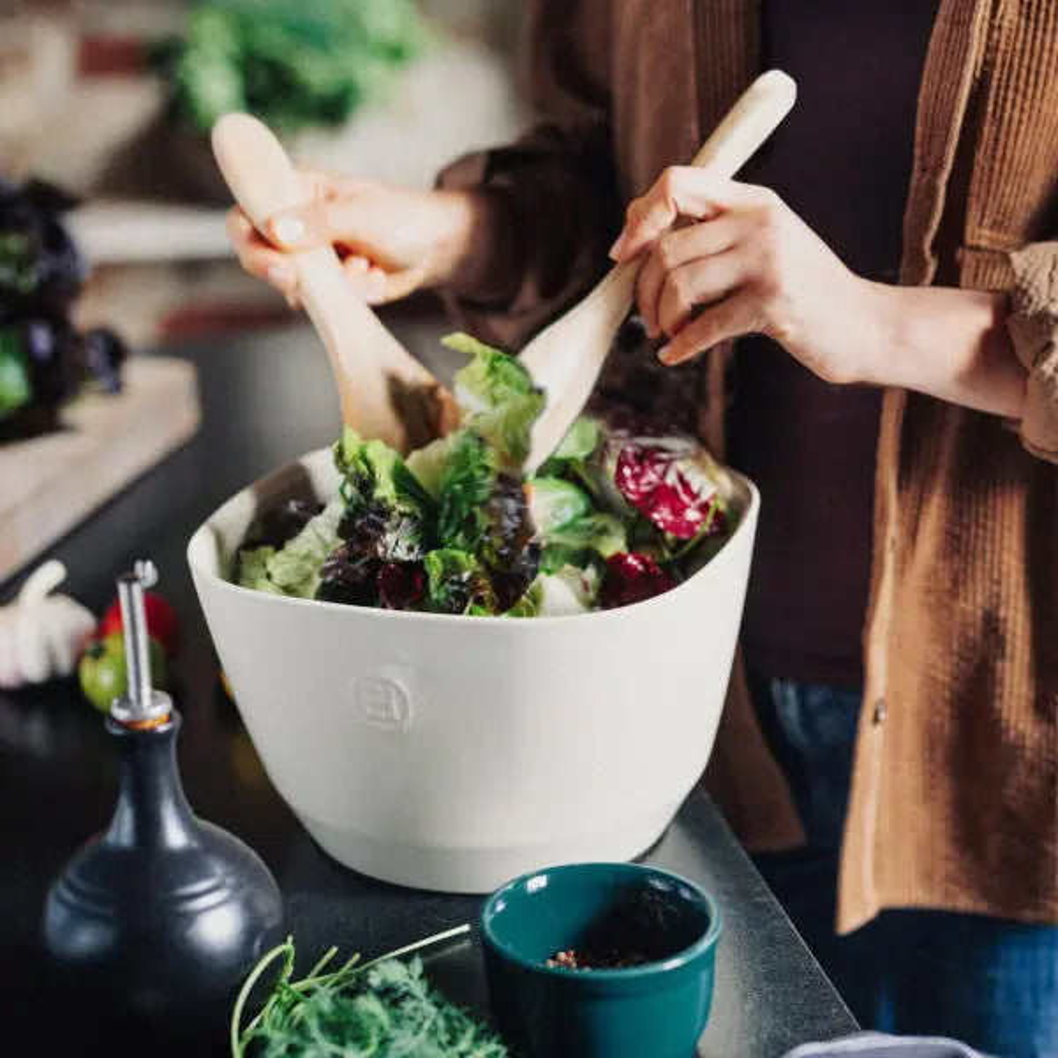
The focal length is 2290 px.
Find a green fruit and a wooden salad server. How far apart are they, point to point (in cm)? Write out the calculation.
Green fruit: at (113, 670), depth: about 116.9 cm
Wooden salad server: at (616, 290), depth: about 107.3 cm
Gap in the image plane: about 31.3 cm
Depth gap = 116.9 - 107.3 = 9.6 cm
Straight-line distance = sqrt(gap in the image plane^2 + depth gap^2) = sqrt(31.3^2 + 9.6^2) = 32.7 cm
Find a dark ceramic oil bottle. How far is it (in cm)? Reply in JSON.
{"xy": [157, 880], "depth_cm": 87.7}
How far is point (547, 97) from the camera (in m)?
1.341
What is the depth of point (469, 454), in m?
1.000
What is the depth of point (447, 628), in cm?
92.3
